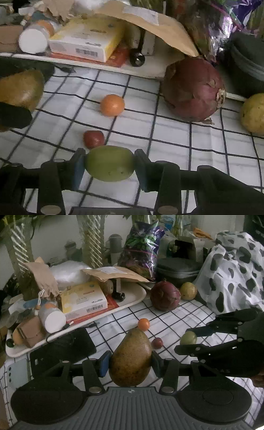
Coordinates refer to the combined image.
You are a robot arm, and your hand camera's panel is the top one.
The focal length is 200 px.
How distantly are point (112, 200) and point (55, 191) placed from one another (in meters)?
0.115

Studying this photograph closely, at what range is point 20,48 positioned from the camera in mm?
310

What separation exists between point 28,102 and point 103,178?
88 mm

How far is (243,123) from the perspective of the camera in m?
0.236

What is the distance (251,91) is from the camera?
0.245 meters

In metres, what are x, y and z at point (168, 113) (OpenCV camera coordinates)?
(0.047, 0.007, 0.255)

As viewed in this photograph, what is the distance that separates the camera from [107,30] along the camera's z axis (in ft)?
1.096

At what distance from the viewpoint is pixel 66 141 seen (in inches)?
8.16

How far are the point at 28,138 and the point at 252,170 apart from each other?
0.264 m

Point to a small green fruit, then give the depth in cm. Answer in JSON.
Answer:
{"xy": [110, 164], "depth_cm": 12.7}

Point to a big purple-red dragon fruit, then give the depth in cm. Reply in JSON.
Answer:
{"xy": [194, 90], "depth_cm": 20.8}

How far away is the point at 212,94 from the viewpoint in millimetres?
208

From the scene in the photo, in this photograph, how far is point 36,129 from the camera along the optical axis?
21.5cm

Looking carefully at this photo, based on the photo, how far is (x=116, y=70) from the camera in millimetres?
289

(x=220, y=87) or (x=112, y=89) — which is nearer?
(x=220, y=87)

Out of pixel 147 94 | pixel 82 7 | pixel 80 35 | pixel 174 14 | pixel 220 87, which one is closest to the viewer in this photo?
pixel 220 87

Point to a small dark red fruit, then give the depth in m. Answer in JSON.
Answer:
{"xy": [94, 138], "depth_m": 0.200}

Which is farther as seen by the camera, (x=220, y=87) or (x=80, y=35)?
(x=80, y=35)

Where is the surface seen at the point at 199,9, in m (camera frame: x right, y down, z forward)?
(0.121, -0.168, 0.304)

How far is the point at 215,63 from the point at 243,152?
0.156m

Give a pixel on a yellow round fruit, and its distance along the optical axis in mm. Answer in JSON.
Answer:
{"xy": [261, 113], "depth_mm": 214}
